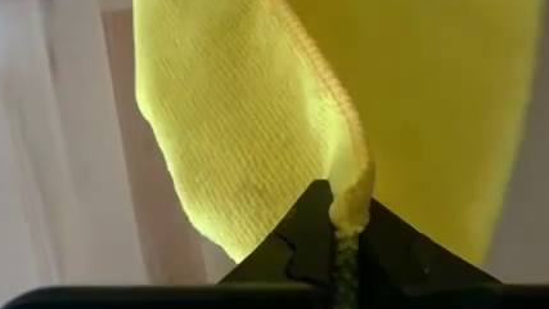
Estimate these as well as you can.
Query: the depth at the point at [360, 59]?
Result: I'd say 19.6 cm.
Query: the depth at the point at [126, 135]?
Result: I'd say 25.9 cm.
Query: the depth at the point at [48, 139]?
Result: I'd say 27.8 cm.
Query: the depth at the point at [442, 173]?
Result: I'd say 20.2 cm.
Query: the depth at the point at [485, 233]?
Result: I'd say 21.0 cm.
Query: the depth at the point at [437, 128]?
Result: I'd say 19.8 cm.
